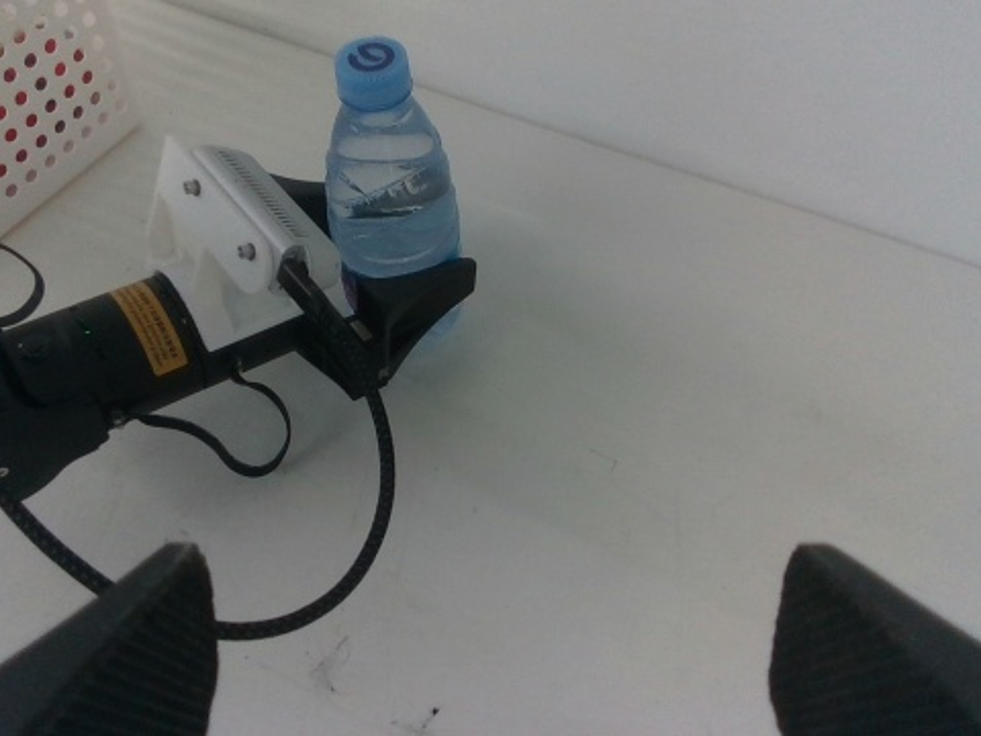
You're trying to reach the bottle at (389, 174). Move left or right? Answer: left
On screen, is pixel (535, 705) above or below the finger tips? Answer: below
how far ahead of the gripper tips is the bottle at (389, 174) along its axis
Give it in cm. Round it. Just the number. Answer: 31
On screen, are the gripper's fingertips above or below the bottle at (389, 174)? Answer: below
